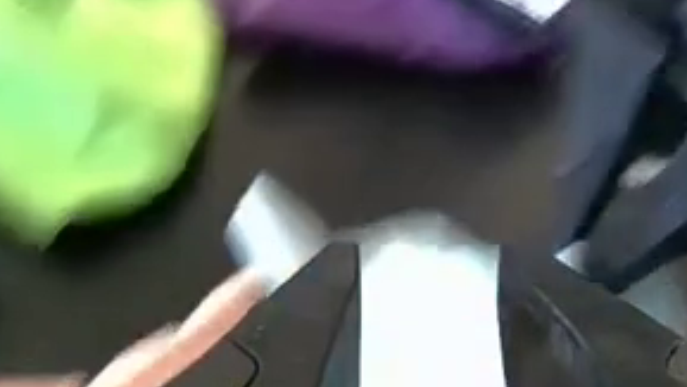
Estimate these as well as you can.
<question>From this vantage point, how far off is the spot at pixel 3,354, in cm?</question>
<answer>It's roughly 28.2 cm from the lens.</answer>
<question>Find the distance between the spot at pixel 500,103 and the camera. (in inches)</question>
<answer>Maybe 16.3 in.</answer>
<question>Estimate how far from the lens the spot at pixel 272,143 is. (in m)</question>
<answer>It's 0.379 m away.</answer>
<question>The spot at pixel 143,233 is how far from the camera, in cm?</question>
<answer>The spot at pixel 143,233 sits about 32.9 cm away.</answer>
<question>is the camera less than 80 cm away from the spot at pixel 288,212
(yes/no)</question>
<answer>Yes.</answer>
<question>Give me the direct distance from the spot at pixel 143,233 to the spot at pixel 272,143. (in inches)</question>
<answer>roughly 3.2 in</answer>
